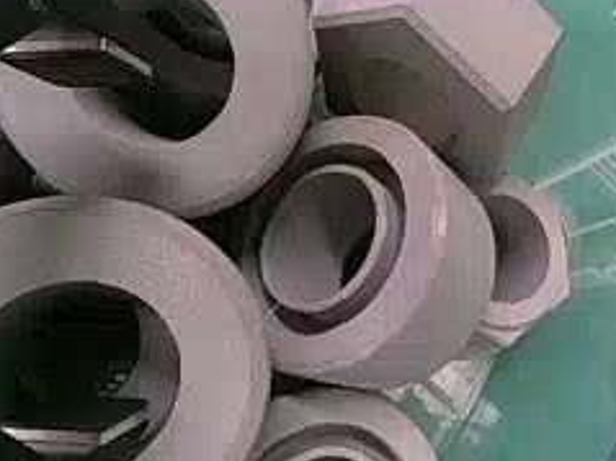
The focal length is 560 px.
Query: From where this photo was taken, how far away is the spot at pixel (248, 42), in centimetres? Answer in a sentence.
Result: The spot at pixel (248, 42) sits 19.1 centimetres from the camera.
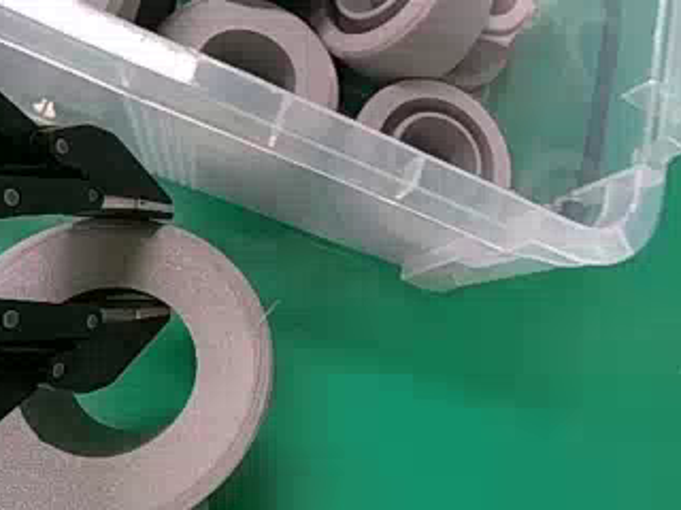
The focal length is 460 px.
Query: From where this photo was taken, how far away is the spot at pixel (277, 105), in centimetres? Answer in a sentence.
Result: The spot at pixel (277, 105) sits 14.3 centimetres from the camera.
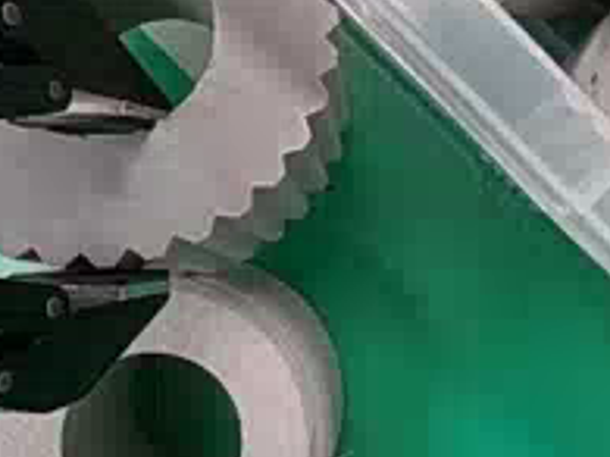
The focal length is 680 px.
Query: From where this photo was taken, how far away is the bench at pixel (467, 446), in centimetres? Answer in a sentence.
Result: The bench at pixel (467, 446) sits 23.9 centimetres from the camera.
